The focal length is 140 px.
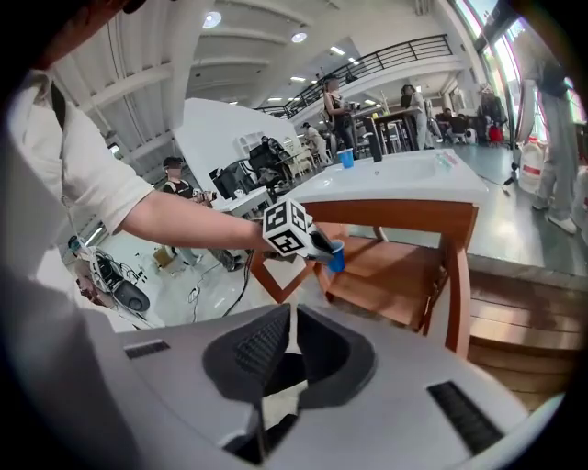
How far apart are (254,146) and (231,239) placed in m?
4.284

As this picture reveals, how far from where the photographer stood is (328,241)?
364 millimetres

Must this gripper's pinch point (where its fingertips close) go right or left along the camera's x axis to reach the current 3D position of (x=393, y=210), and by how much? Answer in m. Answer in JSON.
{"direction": "right", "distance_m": 0.219}

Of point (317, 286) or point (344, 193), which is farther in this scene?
point (317, 286)

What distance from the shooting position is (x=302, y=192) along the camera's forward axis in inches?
19.10

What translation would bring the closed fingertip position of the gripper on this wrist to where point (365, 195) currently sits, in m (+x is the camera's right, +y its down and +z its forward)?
(0.167, -0.144, 0.189)

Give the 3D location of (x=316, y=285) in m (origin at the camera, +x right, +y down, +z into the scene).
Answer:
(0.161, 0.397, 1.061)

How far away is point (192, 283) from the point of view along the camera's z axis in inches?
75.22

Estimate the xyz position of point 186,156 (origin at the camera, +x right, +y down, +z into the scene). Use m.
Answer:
(-2.255, -1.616, 2.166)

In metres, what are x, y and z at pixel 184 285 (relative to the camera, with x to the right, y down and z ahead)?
(-1.967, 0.875, 1.969)

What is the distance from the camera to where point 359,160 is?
58.5 cm

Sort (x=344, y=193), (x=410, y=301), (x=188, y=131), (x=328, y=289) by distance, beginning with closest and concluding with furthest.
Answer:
(x=344, y=193) < (x=410, y=301) < (x=328, y=289) < (x=188, y=131)

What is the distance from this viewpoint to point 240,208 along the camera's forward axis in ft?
3.617

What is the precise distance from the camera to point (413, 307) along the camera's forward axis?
508mm

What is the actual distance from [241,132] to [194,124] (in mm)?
1316

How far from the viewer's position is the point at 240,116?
3.121 m

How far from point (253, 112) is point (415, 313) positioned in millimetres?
5517

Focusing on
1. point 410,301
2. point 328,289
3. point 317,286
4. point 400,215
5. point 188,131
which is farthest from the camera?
point 188,131

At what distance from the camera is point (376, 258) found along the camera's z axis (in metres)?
0.538

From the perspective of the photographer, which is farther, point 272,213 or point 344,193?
point 344,193

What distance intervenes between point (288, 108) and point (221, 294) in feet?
24.407

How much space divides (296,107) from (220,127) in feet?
13.835

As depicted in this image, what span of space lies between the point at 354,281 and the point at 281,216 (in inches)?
29.35

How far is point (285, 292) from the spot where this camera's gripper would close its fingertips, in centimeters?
51.2

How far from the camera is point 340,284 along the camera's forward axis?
82.8cm

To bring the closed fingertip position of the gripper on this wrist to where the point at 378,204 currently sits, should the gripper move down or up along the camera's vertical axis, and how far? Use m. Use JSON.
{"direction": "up", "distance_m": 0.123}

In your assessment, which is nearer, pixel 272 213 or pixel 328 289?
pixel 272 213
